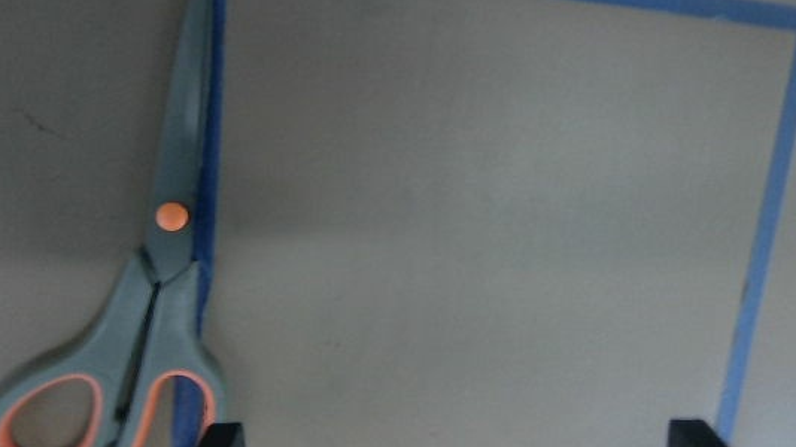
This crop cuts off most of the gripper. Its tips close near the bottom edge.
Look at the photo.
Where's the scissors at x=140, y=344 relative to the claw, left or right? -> Left.
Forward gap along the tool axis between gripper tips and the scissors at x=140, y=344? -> 8.2 cm.
